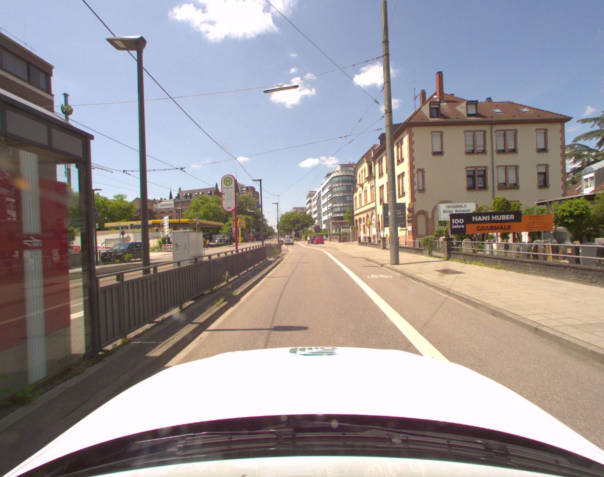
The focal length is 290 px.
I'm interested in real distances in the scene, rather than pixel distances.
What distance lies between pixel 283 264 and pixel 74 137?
12704mm

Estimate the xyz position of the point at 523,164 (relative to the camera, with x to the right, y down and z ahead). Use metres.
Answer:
(20.61, -6.78, 26.68)

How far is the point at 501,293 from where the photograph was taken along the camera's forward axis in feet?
21.3

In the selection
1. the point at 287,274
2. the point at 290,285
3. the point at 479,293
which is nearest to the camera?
the point at 479,293

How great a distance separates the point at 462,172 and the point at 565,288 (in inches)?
914

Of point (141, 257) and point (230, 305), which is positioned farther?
point (230, 305)

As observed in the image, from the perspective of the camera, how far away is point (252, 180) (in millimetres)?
16815

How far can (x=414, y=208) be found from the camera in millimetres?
26622

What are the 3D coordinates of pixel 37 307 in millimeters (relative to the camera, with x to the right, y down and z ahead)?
(-2473, 638, 2822)

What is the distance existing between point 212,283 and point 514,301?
265 inches

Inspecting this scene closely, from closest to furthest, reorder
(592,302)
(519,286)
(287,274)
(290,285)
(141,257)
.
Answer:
(141,257), (592,302), (519,286), (290,285), (287,274)

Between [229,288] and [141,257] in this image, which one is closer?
[141,257]

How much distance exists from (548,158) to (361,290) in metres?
29.8

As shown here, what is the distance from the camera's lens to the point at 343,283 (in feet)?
29.7

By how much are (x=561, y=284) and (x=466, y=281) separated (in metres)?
2.03

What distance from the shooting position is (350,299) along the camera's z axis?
22.6 ft

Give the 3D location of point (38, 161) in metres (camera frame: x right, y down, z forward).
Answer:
(-2.51, -0.73, 2.88)

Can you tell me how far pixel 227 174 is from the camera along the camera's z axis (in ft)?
36.3

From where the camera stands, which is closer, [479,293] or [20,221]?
[20,221]

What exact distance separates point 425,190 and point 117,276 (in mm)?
26280

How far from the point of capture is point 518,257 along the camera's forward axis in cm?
917

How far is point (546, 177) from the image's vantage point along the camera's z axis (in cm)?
2704

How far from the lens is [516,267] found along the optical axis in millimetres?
9190
